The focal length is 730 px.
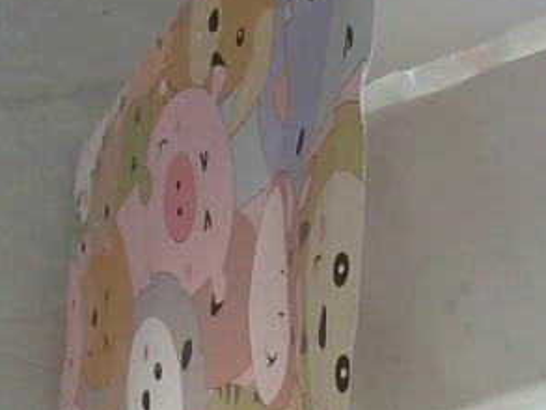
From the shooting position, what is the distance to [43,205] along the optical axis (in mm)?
357

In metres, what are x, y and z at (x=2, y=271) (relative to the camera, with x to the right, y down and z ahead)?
(-0.126, 0.031, 0.342)

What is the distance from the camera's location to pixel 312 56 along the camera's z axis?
130 millimetres

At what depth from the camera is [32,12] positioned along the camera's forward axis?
37.4 cm

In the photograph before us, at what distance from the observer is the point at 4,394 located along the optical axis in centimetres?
33.1

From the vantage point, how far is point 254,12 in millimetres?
157

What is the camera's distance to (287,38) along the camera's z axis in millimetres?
140

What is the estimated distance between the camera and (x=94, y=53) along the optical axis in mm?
384

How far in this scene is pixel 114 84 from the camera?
38.5 cm

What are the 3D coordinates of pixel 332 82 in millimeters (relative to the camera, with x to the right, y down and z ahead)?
(10, -20, 122)

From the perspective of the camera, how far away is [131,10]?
39.8cm

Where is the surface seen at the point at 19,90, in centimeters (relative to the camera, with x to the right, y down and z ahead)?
(-12.4, -5.5, 36.4)
